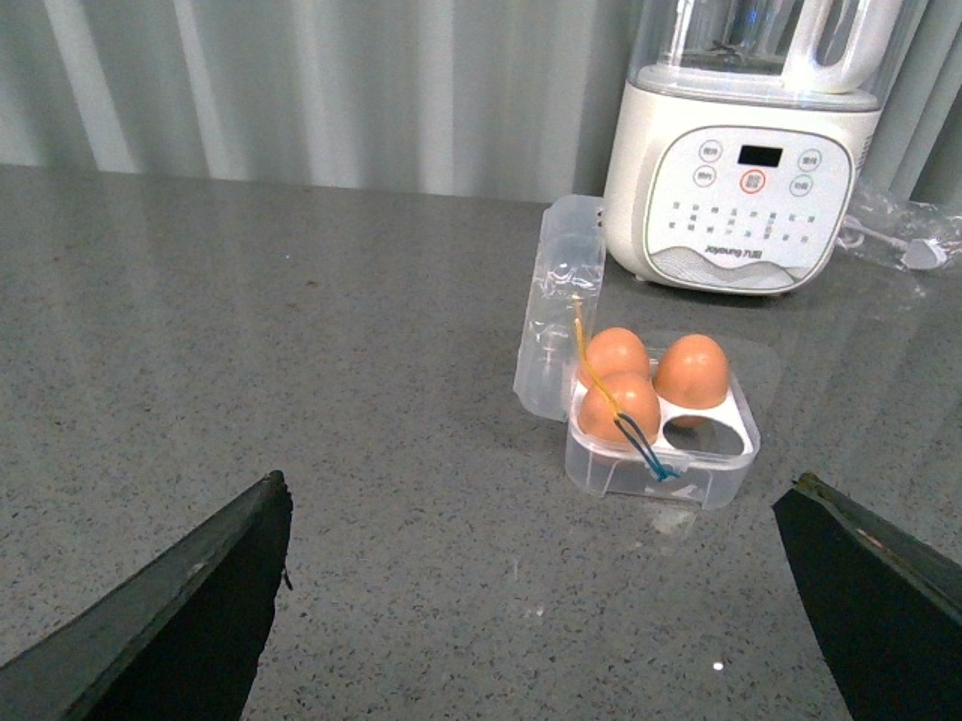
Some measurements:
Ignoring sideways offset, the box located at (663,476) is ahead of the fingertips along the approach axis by 6.3 in.
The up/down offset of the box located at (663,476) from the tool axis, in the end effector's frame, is 5.2 in down.
